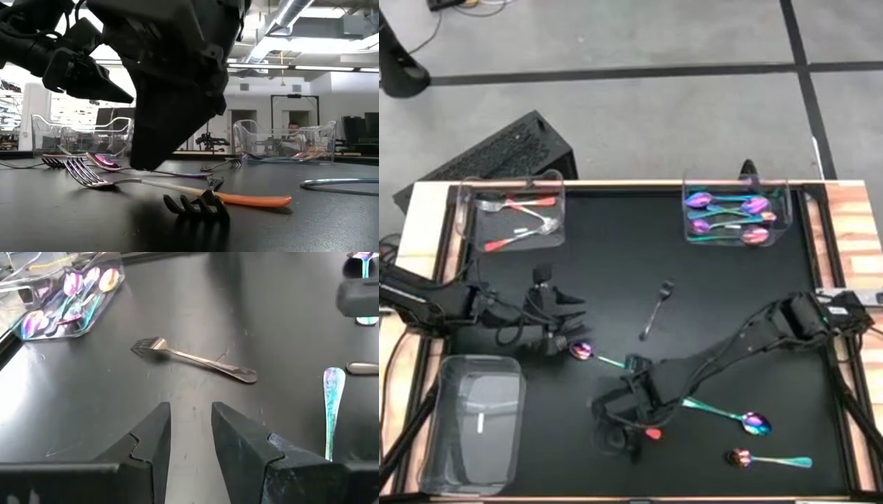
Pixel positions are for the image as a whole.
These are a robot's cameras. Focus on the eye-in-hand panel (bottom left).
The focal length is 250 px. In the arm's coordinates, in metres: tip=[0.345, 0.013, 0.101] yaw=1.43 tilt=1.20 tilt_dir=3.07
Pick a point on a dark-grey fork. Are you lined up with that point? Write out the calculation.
Dark-grey fork: at (194, 361)
Where the gripper would land if lowered straight down: (212, 503)
Offset right in the picture ≈ 0.000 m
Offset up in the picture ≈ 0.158 m
Picture right, in the arm's axes = (cos(yaw), sin(yaw)) = (cos(1.43), sin(1.43)) = (0.140, 0.990)
Picture up, in the arm's axes = (-sin(yaw), cos(yaw)) = (-0.990, 0.140)
Move = offset right × picture right + offset up × picture up = 0.000 × (0.140, 0.990) + 0.158 × (-0.990, 0.140) = (-0.156, 0.022) m
Target = tip + move = (0.345, 0.013) + (-0.156, 0.022) = (0.189, 0.035) m
Distance to move = √((-0.156)² + 0.022²) = 0.158 m
Lined up (within 0.02 m)? 0.158 ≥ 0.02, so no
